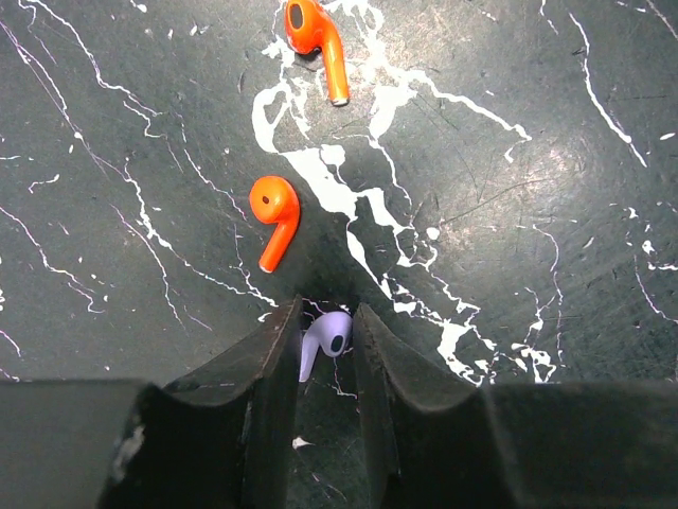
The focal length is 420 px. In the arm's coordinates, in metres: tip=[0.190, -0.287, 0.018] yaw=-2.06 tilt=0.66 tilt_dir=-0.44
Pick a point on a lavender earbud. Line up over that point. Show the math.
Lavender earbud: at (328, 333)
Spot straight below the gripper: (326, 307)
Offset right in the image: about 0.001 m
Offset up in the image: about -0.008 m
Image right, in the arm's axes = (cos(yaw), sin(yaw)) = (cos(-2.06), sin(-2.06)) = (-0.470, -0.883)
Image up, in the arm's axes = (-sin(yaw), cos(yaw)) = (0.883, -0.470)
Move = offset right * image right + offset up * image up = 0.001 * (-0.470, -0.883) + (-0.008) * (0.883, -0.470) = (-0.008, 0.003) m
New position = tip + move = (0.190, -0.287) + (-0.008, 0.003) = (0.182, -0.284) m
Distance to move = sqrt((-0.008)^2 + 0.003^2) = 0.009 m
Lined up to begin with (within 0.02 m)? 0.009 < 0.02, so yes
